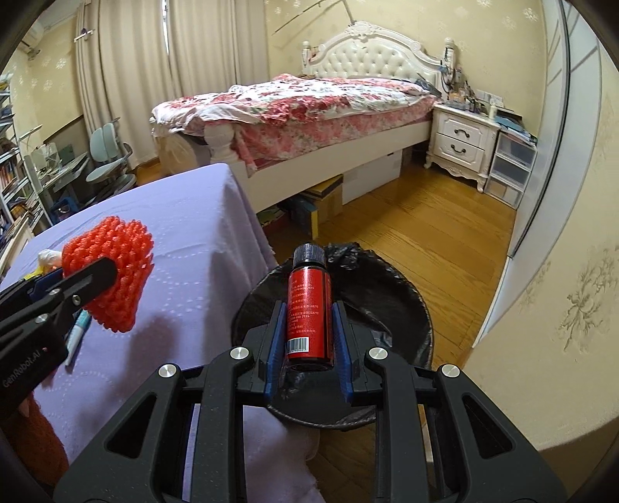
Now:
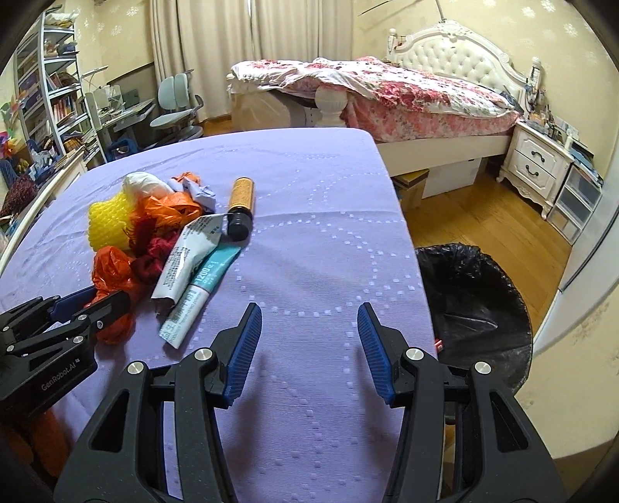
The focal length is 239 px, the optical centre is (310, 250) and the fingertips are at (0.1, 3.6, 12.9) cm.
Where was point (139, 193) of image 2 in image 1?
[46, 265]
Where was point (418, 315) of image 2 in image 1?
[190, 332]
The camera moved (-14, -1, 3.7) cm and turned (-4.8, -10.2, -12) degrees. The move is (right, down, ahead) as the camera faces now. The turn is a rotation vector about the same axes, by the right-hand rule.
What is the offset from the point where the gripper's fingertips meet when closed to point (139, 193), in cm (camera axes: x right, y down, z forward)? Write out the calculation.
Same point in image 1: (46, 265)
Lens distortion: too large to triangulate
Estimated depth ≈ 17.3 cm
Right of the camera ≈ -15.7 cm
Down from the camera ≈ -5.2 cm
Offset = (right, down, depth) − fingertips = (-15.7, -5.2, 17.3) − (0.1, 3.6, 12.9) = (-15.8, -8.8, 4.4) cm
Between the fingers? no
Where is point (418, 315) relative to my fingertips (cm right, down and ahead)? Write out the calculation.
Same point in image 1: (190, 332)
Lens distortion: too large to triangulate
Estimated depth ≈ 13.8 cm
Right of the camera ≈ 6.9 cm
Down from the camera ≈ 4.2 cm
Offset = (right, down, depth) − fingertips = (6.9, 4.2, 13.8) − (0.1, 3.6, 12.9) = (6.8, 0.6, 0.9) cm
Between the fingers? no
